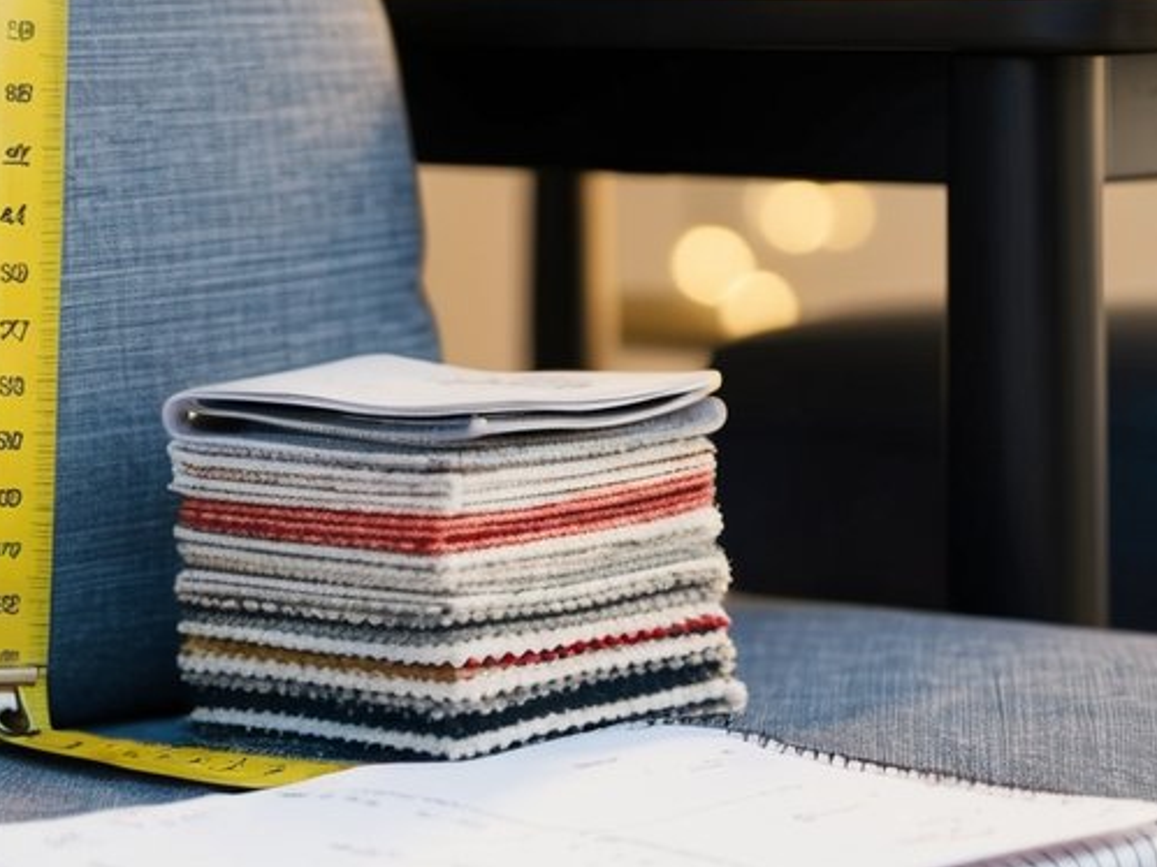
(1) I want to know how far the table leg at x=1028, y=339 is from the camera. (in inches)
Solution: 78.9in
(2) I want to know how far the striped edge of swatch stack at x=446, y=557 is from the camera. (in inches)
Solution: 69.7in
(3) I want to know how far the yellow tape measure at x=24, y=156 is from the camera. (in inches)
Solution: 75.0in
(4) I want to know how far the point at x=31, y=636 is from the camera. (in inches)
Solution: 74.6in
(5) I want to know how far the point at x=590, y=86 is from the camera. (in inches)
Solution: 86.5in
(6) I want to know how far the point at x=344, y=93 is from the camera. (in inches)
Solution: 79.3in
